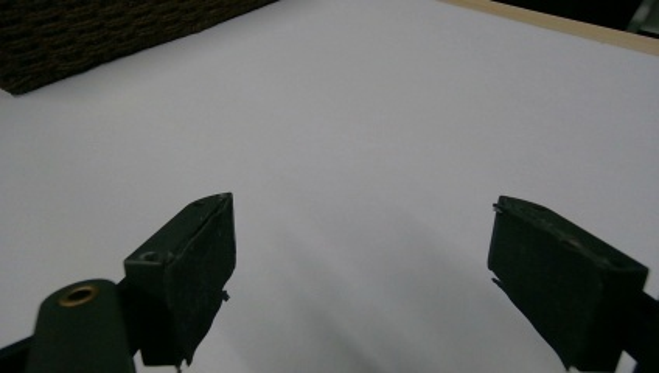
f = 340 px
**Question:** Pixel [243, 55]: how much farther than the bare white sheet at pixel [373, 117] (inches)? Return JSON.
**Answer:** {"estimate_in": 3.2}

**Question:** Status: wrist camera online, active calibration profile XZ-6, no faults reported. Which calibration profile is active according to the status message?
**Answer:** XZ-6

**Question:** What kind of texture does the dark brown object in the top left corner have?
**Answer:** A woven texture

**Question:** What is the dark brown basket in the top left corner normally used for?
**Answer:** Holding or storing things

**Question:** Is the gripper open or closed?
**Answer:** The gripper is open.

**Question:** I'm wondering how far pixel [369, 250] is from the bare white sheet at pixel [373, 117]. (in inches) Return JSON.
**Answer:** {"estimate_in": 4.7}

